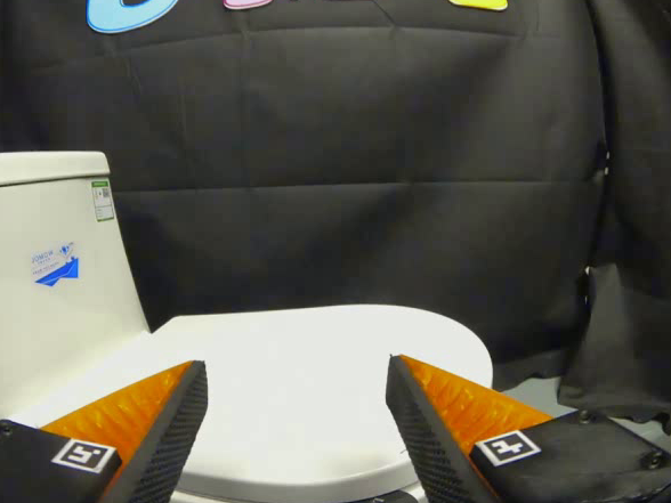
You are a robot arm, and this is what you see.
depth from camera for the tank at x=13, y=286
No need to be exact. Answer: ~28 cm.
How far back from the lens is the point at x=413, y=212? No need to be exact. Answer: ~76 cm.
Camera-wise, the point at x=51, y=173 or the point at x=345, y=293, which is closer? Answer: The point at x=51, y=173.
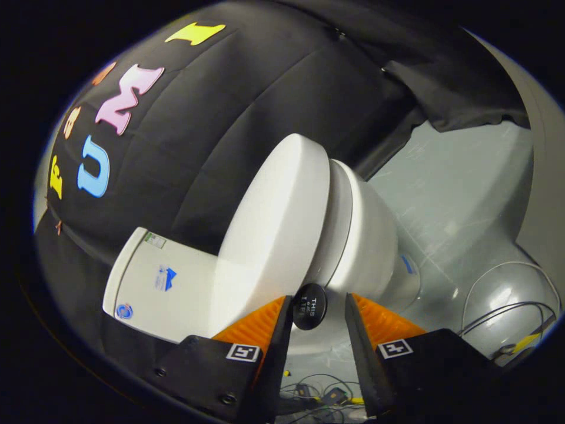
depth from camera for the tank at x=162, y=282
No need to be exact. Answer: ~39 cm.
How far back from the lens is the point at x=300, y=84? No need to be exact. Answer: ~54 cm.
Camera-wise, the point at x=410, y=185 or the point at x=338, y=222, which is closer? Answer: The point at x=338, y=222.
